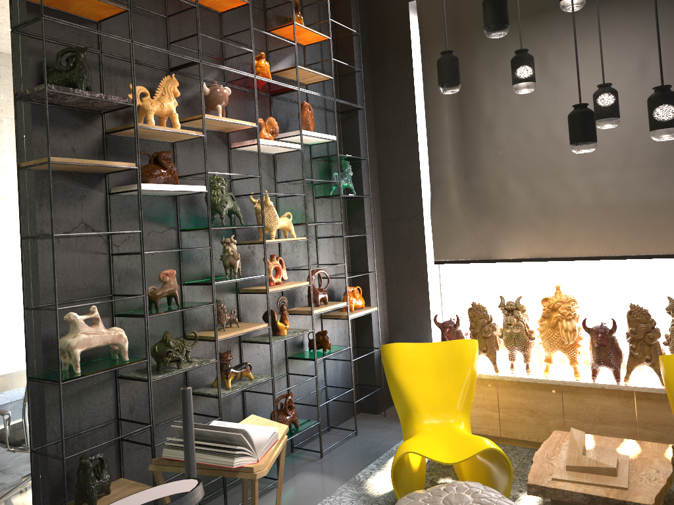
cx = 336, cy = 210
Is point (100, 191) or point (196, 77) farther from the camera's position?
point (196, 77)

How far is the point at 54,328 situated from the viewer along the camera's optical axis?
2.91m

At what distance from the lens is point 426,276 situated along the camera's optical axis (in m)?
5.24

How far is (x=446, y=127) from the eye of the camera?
513 centimetres

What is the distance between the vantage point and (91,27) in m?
3.21

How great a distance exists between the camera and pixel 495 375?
4244 mm

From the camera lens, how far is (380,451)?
4.33 meters

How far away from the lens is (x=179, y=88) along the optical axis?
372 centimetres

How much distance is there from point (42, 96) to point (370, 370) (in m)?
3.56

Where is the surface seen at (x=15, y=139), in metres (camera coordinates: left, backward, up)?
(1.55, -2.81, 0.34)

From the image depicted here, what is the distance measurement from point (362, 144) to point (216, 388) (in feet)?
8.44

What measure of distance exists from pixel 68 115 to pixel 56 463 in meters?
1.76

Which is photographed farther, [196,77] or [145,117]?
[196,77]

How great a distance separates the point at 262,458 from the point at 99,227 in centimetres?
150

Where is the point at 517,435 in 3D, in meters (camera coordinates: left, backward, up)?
(-1.30, -4.20, -1.63)

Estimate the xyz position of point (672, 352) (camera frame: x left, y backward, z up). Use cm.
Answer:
(-213, -371, -91)

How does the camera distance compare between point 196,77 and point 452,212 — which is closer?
point 196,77

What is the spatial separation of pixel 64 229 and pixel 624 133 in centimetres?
387

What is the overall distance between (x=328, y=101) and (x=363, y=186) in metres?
0.82

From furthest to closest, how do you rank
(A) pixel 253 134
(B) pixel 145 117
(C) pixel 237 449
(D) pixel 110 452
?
(A) pixel 253 134 → (B) pixel 145 117 → (D) pixel 110 452 → (C) pixel 237 449

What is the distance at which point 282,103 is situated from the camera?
4.63 metres

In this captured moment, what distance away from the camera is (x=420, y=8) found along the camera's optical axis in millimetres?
5259

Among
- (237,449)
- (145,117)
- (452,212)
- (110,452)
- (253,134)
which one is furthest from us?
(452,212)
